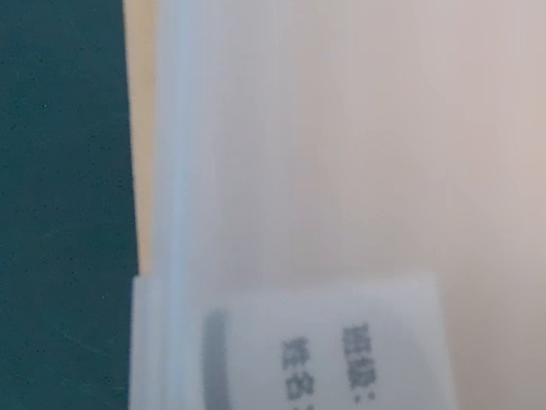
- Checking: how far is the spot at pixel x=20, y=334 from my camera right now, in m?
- Approx. 0.142 m.
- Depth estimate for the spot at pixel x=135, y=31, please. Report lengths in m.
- Approx. 0.137 m.
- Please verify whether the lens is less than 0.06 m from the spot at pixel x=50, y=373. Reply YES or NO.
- NO.
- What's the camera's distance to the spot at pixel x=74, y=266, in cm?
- Approx. 14.0 cm.
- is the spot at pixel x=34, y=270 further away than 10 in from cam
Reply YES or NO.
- NO.
